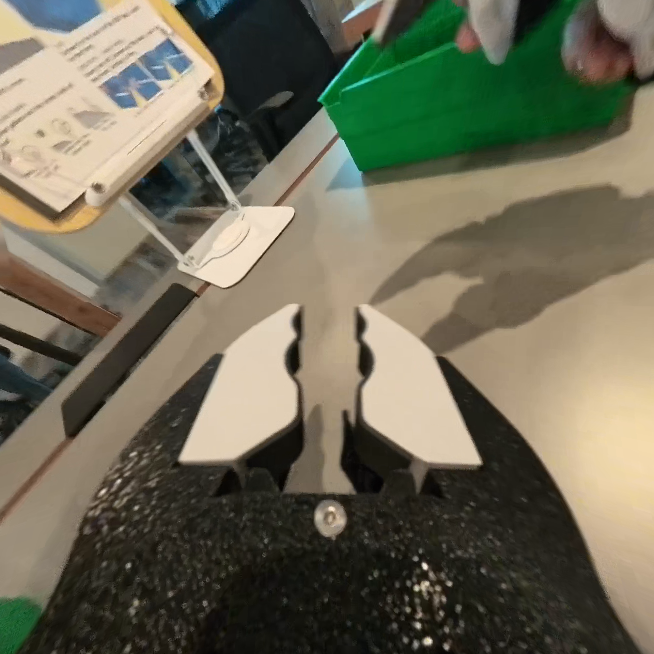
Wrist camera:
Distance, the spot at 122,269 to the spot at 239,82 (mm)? 2886
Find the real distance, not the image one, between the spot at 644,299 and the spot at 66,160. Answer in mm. 518
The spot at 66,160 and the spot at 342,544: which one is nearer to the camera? spot at 342,544
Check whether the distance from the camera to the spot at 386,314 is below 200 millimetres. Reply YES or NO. NO
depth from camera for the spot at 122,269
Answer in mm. 3065
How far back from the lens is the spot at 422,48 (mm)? 401
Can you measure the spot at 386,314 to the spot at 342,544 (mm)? 210
